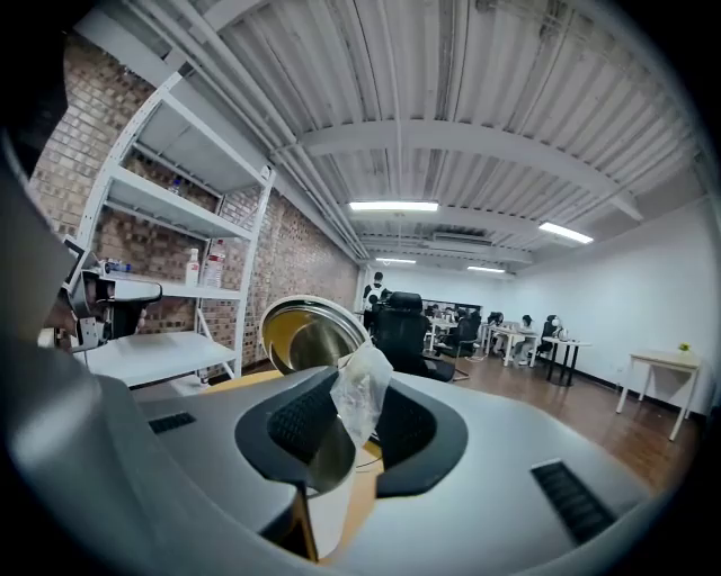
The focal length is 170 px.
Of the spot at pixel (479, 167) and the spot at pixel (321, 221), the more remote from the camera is the spot at pixel (321, 221).
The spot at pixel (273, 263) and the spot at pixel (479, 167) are 2.96 m apart.
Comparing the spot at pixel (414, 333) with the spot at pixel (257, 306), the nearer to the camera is the spot at pixel (414, 333).
